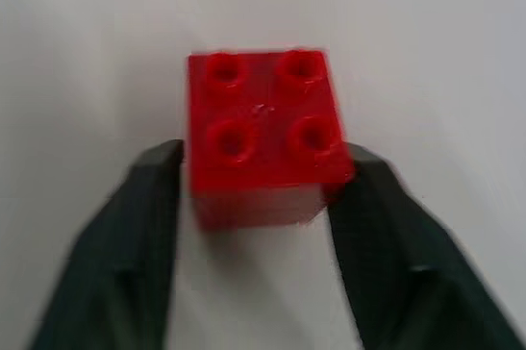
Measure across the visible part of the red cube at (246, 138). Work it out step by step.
Real size: about 3.2 cm
Endpoints: (185, 143), (342, 131)
Size in pixels = sqrt((342 - 185)^2 + (143 - 131)^2) = 157 px
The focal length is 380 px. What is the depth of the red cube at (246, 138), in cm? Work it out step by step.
Distance from the camera = focal length * real size / size in pixels = 380 * 3.2 / 157 = 7.7 cm
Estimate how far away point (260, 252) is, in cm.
9.6
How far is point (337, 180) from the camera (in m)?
0.075
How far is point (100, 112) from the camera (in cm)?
11.9
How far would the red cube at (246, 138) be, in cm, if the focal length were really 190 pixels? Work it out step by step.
Distance from the camera = focal length * real size / size in pixels = 190 * 3.2 / 157 = 3.9 cm
